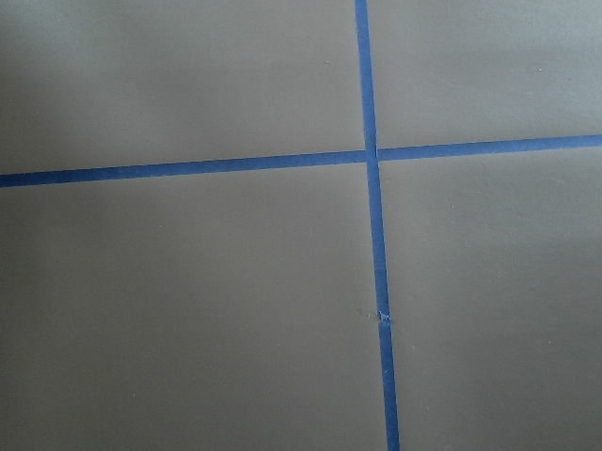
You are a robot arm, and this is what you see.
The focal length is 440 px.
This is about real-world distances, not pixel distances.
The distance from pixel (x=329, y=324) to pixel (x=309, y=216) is 9 cm.
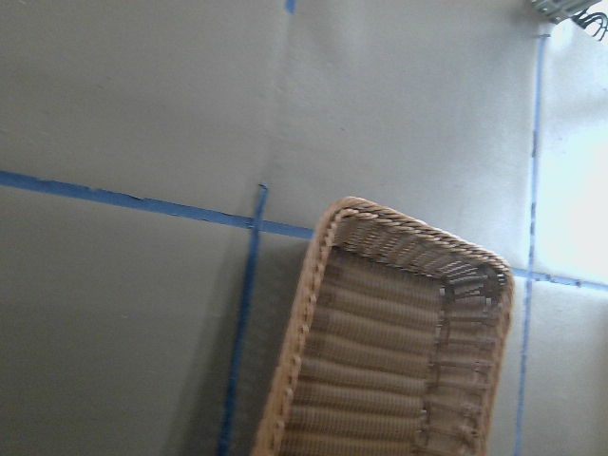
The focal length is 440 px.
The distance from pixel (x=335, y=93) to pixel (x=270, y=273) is 21 cm.
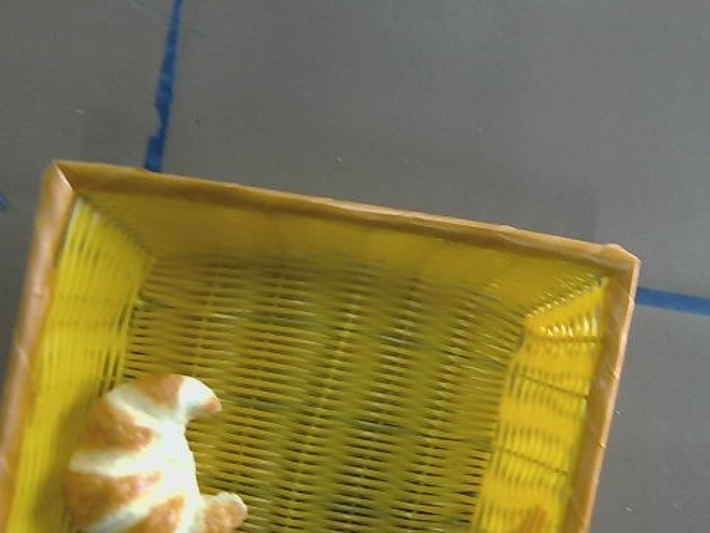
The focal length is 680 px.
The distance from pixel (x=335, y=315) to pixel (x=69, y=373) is 14 cm.
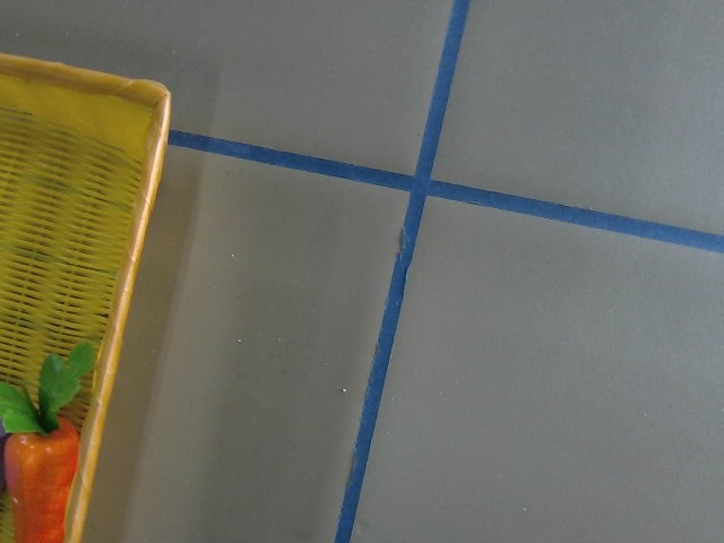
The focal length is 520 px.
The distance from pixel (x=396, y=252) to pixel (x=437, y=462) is 14 cm.
